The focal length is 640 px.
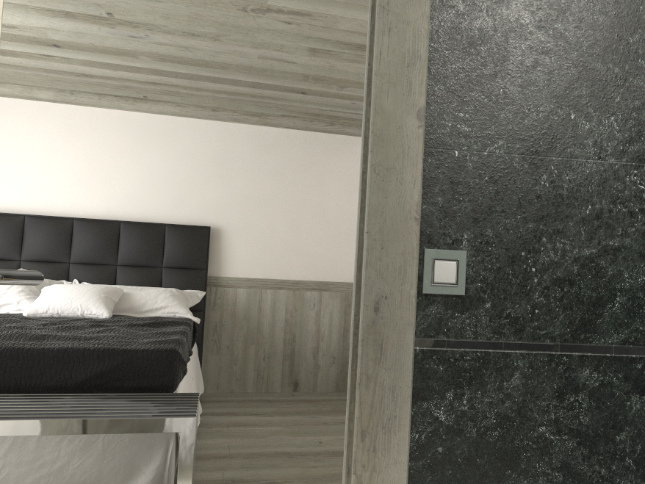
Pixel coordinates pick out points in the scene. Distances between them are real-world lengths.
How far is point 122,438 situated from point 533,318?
2551 mm

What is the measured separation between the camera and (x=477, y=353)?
181 centimetres

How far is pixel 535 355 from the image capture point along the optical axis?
181 cm

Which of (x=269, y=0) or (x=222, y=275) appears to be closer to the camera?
(x=269, y=0)

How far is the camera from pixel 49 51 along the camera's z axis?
515 centimetres

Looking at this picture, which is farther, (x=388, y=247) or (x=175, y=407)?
(x=175, y=407)

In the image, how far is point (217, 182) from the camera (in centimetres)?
661

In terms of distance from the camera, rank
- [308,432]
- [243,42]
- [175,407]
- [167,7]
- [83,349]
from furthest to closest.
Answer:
[308,432] > [243,42] > [167,7] > [83,349] > [175,407]

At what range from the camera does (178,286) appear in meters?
6.35

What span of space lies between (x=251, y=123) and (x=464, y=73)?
16.4 ft

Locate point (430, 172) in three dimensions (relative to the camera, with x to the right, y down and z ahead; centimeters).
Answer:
(31, -20, 184)

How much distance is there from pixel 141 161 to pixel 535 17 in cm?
522

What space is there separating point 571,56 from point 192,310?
5090 mm

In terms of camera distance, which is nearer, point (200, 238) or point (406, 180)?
point (406, 180)

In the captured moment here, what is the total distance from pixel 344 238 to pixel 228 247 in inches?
46.3

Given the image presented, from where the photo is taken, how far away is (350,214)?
680 centimetres

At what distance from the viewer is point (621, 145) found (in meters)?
1.83

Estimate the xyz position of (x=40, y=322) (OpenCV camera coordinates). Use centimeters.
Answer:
(-197, 57, 486)

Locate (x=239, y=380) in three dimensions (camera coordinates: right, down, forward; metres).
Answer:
(-0.82, 1.38, 6.56)

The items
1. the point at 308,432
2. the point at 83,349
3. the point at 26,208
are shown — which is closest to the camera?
the point at 83,349

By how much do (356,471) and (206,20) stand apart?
3254mm

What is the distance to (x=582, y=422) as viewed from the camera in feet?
5.89

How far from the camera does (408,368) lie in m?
1.80
